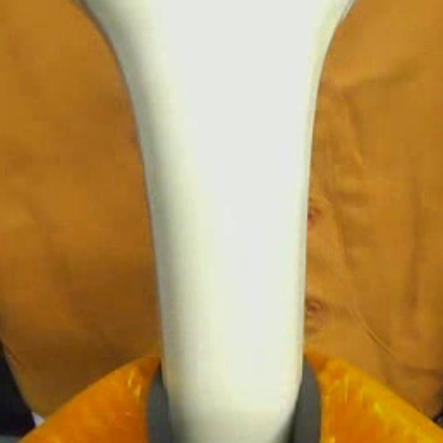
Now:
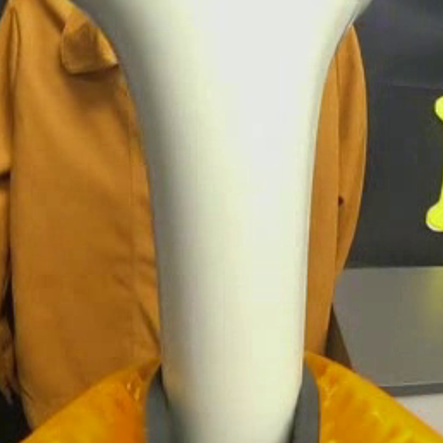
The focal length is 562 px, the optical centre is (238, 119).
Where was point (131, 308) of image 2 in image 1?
hidden
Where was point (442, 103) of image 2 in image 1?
out of view
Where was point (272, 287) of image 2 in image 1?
moved
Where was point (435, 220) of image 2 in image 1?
out of view
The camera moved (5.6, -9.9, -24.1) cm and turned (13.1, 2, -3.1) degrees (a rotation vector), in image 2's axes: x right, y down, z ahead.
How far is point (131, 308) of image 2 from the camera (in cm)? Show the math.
Match in image 1: hidden, so can't triangulate
Depth ≈ 56.0 cm
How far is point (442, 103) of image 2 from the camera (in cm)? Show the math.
Match in image 1: out of view, so can't triangulate
Depth ≈ 102.7 cm
